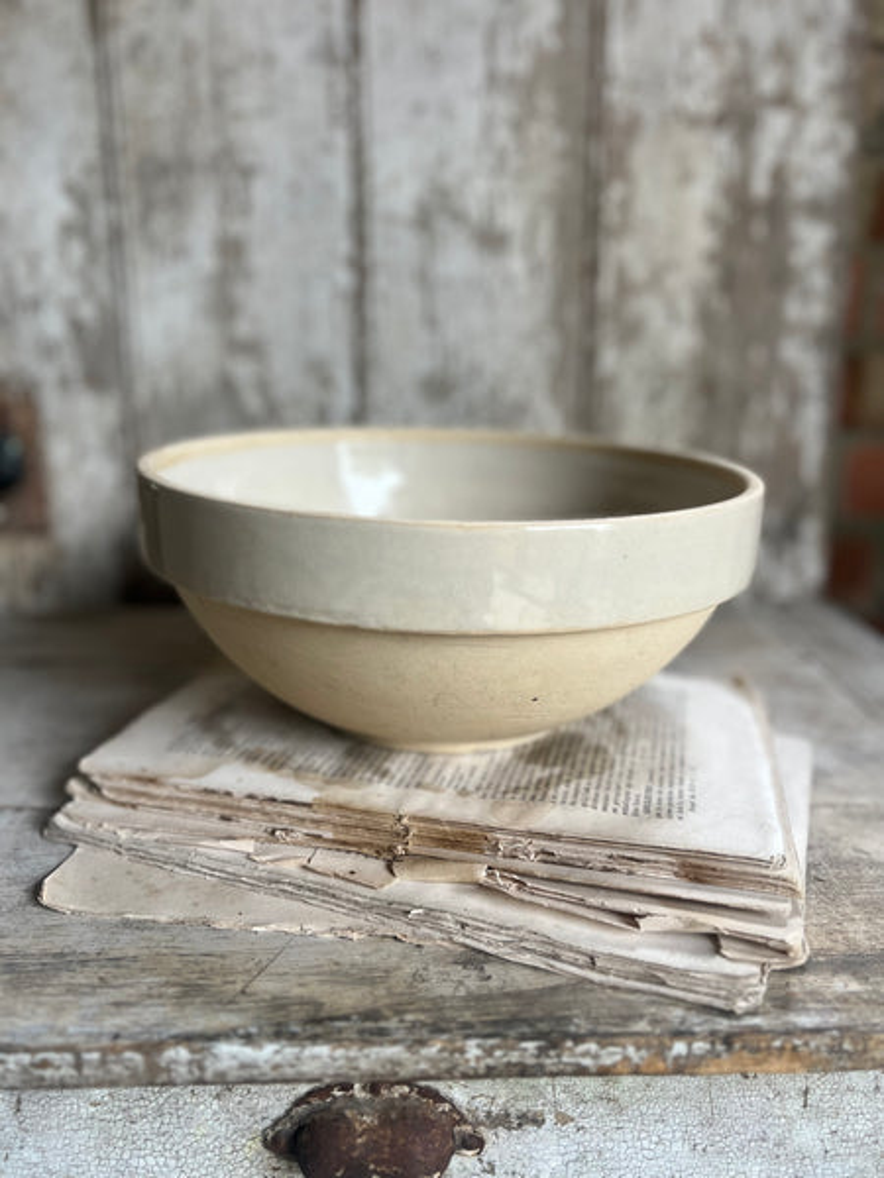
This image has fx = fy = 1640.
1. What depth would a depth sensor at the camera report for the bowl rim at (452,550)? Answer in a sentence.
The depth is 63.7 cm.
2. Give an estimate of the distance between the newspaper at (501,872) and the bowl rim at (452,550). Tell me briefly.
Estimated: 13.0 cm.
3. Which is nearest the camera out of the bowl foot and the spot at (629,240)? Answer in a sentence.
The bowl foot is nearer the lens.
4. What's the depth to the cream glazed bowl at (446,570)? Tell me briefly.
63.9 cm or so.
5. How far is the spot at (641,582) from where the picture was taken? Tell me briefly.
65.9 cm, roughly.
